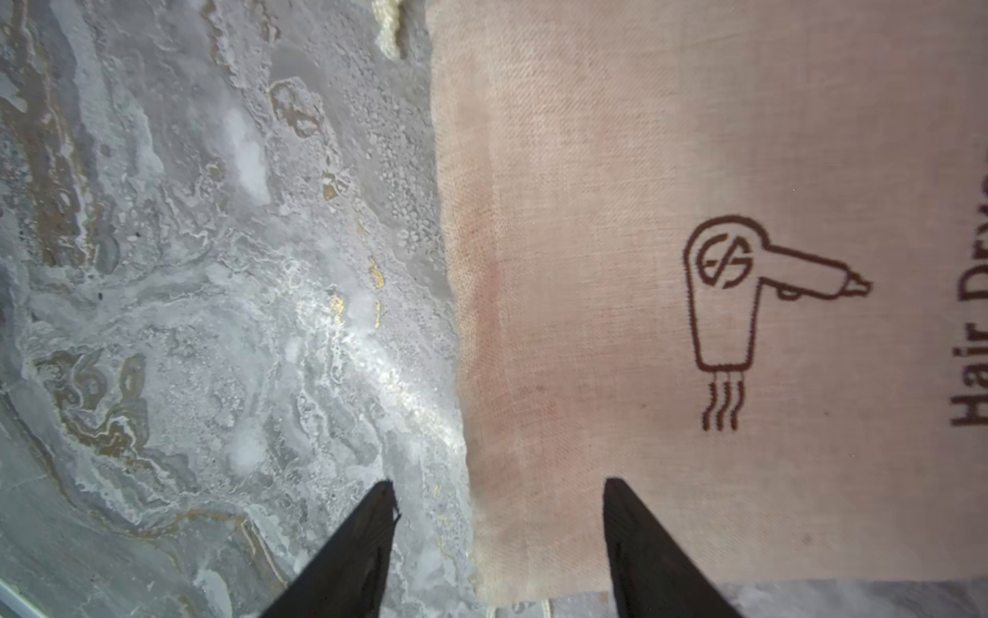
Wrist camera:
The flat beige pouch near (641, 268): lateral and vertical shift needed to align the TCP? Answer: 5.3 centimeters right and 4.2 centimeters up to line up with the flat beige pouch near (641, 268).
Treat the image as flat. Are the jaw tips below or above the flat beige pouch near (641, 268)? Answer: The jaw tips appear below the flat beige pouch near (641, 268) in the image.
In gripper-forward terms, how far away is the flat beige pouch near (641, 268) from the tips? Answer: 5.6 centimeters along the approach axis.
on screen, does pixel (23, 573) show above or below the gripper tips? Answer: Pixel (23, 573) appears below the gripper tips in the 2D image.
